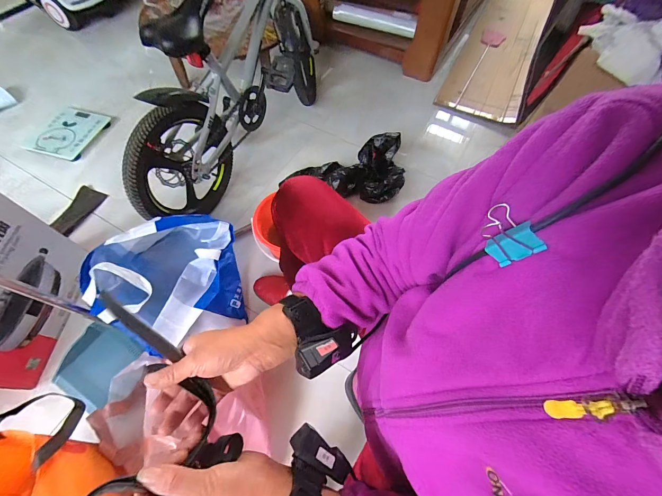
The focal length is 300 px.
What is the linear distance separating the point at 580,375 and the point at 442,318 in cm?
9.1

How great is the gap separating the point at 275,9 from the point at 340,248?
103.9 centimetres

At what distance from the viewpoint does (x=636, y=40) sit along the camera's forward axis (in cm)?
64.9

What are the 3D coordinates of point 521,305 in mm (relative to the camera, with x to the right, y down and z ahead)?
(132, 40, 209)

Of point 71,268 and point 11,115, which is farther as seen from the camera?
point 11,115

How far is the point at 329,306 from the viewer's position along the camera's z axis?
1.191ft

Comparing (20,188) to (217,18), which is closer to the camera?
(20,188)

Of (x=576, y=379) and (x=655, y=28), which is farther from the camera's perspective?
(x=655, y=28)

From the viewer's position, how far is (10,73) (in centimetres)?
147.0

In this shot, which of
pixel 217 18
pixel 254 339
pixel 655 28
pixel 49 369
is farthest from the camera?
pixel 217 18

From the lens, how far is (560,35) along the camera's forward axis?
1.080 meters

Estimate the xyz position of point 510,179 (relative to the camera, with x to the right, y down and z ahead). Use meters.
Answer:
(0.132, -0.050, 0.223)

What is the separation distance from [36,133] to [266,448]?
4.824 ft

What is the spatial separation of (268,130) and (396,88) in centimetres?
68.9

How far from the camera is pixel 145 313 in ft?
2.631

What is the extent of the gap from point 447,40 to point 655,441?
2.053 metres

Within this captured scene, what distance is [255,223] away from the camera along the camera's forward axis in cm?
86.7

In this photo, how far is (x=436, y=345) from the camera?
0.804 feet

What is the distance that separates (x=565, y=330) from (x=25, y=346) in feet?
3.623

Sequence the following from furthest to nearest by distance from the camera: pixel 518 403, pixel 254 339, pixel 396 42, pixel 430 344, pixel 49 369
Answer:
pixel 396 42 > pixel 49 369 > pixel 254 339 > pixel 430 344 > pixel 518 403

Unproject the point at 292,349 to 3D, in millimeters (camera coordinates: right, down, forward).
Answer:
(-46, 122, 362)

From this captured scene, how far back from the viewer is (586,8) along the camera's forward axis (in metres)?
0.997

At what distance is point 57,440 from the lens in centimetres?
54.2
